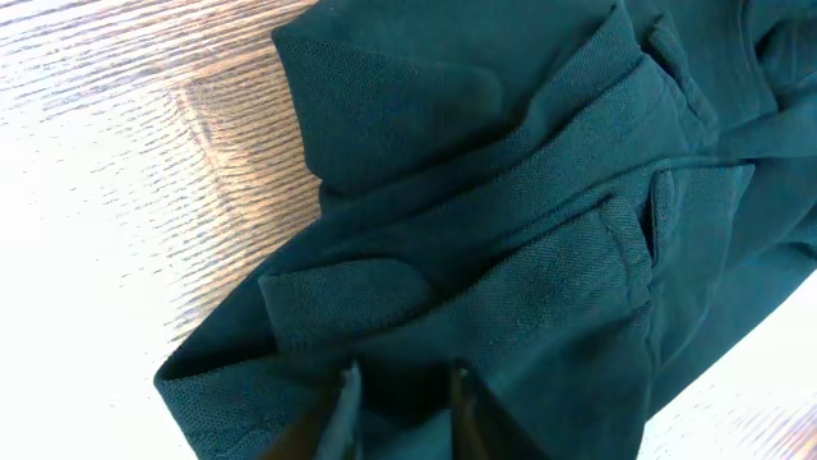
The fingertips would come level with the cloth near [559, 145] after a forward move of 0.047m.
The off-center distance of the cloth near [559, 145] from the gripper centerline is 0.044m right.
In image space, the end effector points at the cloth near [559, 145] after moving up.
